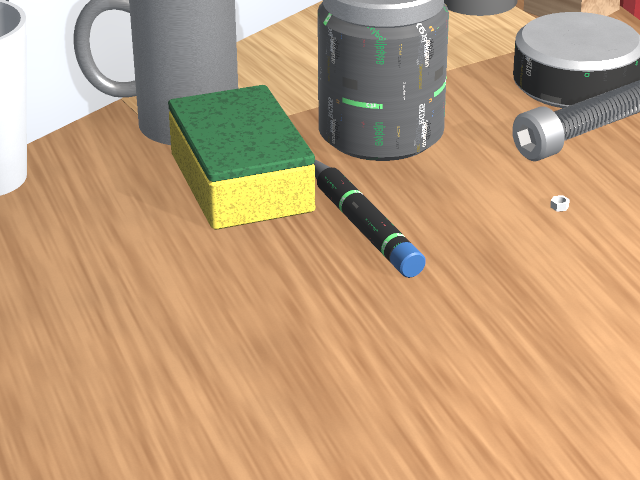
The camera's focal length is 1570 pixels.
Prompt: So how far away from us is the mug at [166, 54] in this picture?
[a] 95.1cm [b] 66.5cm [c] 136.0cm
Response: a

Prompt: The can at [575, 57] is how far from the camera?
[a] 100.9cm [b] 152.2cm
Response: a

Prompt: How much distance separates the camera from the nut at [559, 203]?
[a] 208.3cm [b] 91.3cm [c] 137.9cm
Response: b

